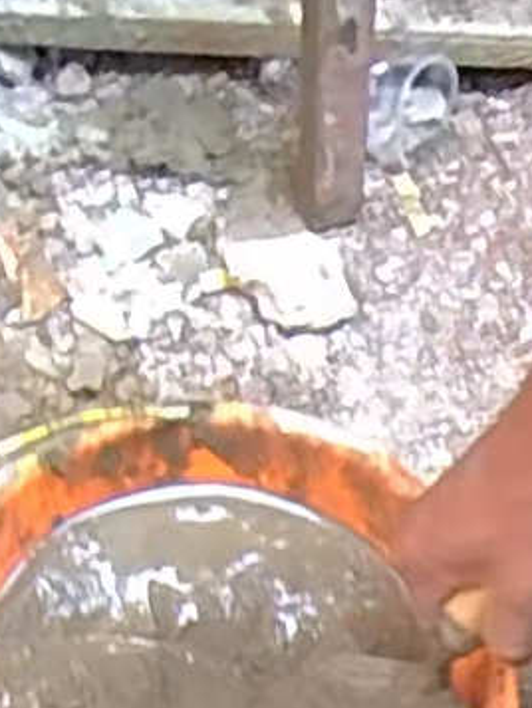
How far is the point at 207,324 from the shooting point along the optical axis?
915 mm

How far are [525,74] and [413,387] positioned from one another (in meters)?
0.302

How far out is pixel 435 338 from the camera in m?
0.935

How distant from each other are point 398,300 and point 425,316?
24 millimetres

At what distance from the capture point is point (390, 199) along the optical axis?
0.995m

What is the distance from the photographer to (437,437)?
0.894 metres

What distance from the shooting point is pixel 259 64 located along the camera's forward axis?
3.264 ft

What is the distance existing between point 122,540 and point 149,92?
0.432 m

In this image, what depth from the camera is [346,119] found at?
2.986 feet

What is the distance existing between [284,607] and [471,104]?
530mm

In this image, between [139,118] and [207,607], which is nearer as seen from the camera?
[207,607]

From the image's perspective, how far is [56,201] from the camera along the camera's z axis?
3.091 ft

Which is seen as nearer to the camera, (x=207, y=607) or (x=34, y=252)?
(x=207, y=607)

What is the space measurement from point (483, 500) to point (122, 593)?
0.777ft

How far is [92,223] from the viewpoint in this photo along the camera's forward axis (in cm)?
93.8

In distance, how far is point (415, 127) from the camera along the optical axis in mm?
1030

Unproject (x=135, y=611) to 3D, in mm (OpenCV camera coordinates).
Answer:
(-70, 140, 660)

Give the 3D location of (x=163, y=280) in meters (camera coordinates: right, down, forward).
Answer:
(-0.077, -0.054, 0.931)

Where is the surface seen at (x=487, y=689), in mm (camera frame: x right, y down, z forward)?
(109, 165, 602)

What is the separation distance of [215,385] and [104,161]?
0.198 m
